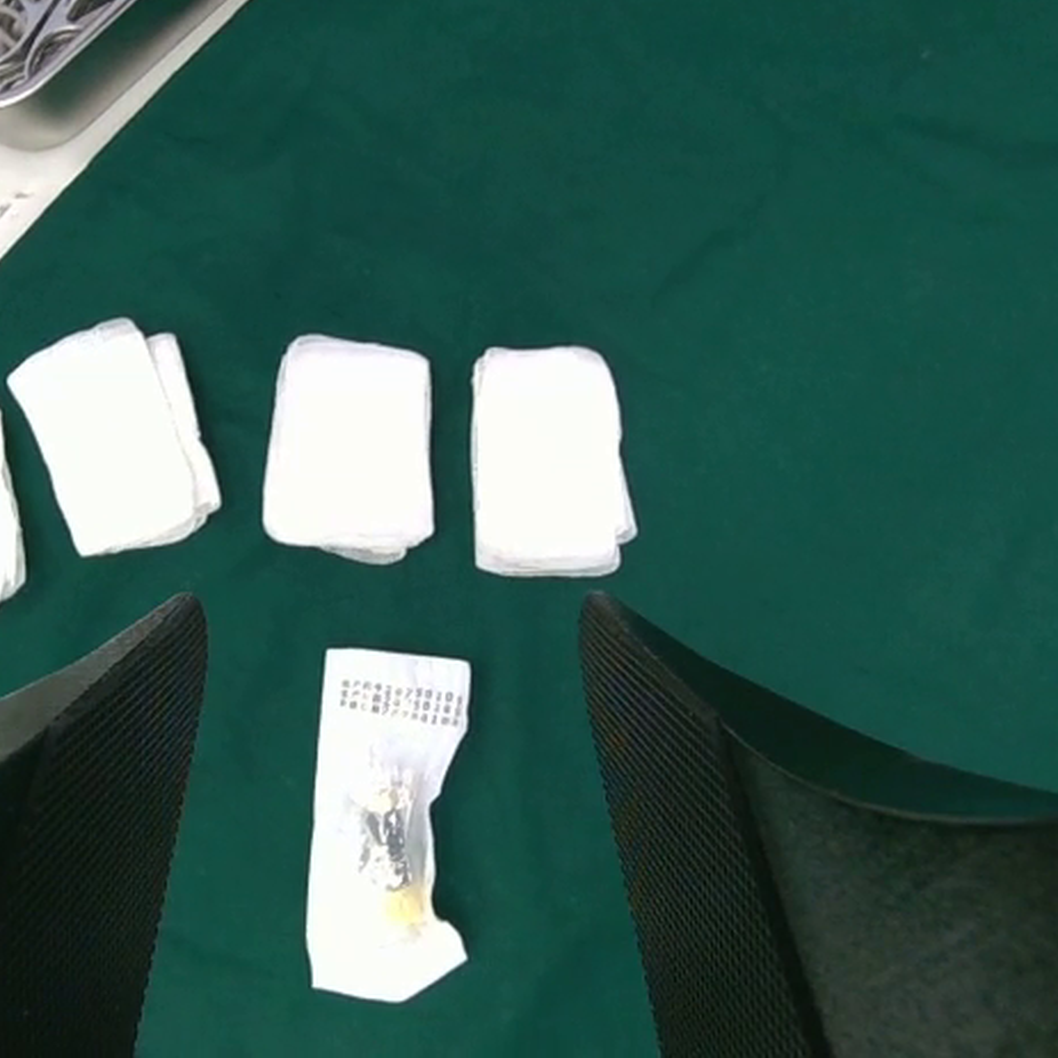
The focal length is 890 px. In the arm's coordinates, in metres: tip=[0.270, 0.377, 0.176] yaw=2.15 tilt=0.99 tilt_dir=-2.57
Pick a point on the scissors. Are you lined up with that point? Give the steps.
Scissors: pixel (10, 28)
Where the gripper would land if lowered straight down: (390, 623)
Error right in the picture ≈ -0.139 m
Error up in the picture ≈ 0.217 m
Picture right, in the arm's axes = (cos(yaw), sin(yaw)) = (cos(2.15), sin(2.15)) = (-0.547, 0.837)
Picture up, in the arm's axes = (-sin(yaw), cos(yaw)) = (-0.837, -0.547)
Move = error right × picture right + error up × picture up = -0.139 × (-0.547, 0.837) + 0.217 × (-0.837, -0.547) = (-0.106, -0.235) m
Goal = tip + move = (0.270, 0.377) + (-0.106, -0.235) = (0.164, 0.142) m
Length of the move = √((-0.106)² + (-0.235)²) = 0.258 m
Lined up (within 0.02 m)? 0.258 ≥ 0.02, so no
